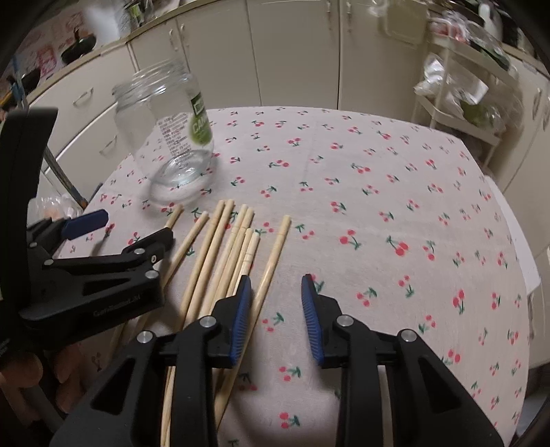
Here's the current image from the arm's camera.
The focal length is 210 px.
Seen from the camera, the jar located at (168,138) lies at a depth of 151 mm.
Relative to the camera, the chopsticks located at (223,254) is deeper than the point at (363,298) by 27 mm.
Seen from the camera, the point at (381,143) lies at a depth of 214 mm.
The distance between the lens and the point at (187,76) is 133 mm.
